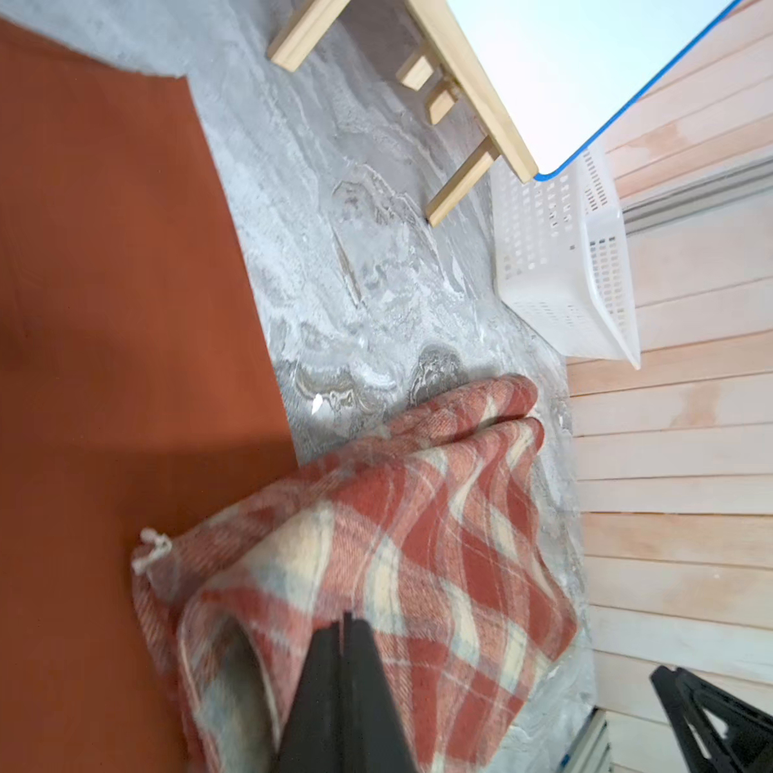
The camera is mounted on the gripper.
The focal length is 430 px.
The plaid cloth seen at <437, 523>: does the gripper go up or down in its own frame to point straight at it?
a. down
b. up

a. down

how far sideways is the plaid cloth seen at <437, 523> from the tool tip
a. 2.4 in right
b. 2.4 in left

a. 2.4 in right

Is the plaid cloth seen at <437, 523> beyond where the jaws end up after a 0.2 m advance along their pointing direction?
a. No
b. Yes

a. No

